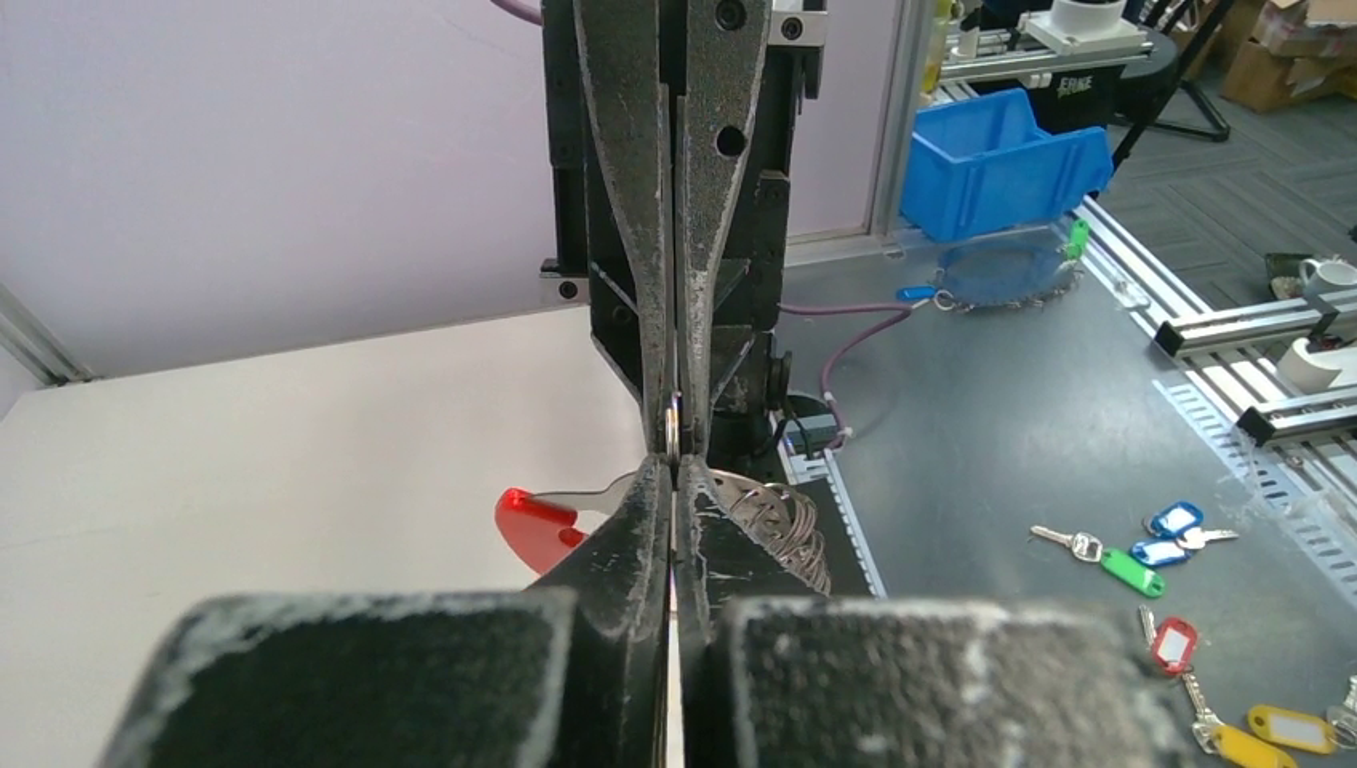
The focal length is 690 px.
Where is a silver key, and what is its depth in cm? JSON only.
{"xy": [1080, 543], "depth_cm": 55.6}
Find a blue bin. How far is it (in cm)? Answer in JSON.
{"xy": [996, 175], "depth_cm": 78.9}
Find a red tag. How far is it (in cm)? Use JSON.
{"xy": [1175, 639], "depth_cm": 49.4}
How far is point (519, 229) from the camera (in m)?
0.81
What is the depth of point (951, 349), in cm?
72.5
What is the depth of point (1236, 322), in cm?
69.3
